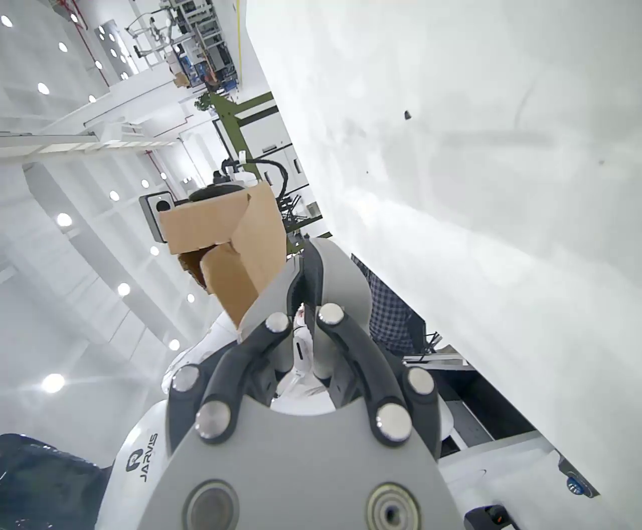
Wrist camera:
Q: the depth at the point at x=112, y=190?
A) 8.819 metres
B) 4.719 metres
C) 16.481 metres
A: B) 4.719 metres
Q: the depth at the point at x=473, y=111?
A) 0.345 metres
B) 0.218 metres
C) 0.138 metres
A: C) 0.138 metres
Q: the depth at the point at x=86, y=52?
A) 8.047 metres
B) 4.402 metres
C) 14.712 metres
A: B) 4.402 metres
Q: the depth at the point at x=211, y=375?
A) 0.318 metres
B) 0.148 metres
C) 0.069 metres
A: C) 0.069 metres
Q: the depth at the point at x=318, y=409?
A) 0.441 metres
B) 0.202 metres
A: A) 0.441 metres
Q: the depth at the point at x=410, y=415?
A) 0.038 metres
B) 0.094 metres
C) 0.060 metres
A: C) 0.060 metres
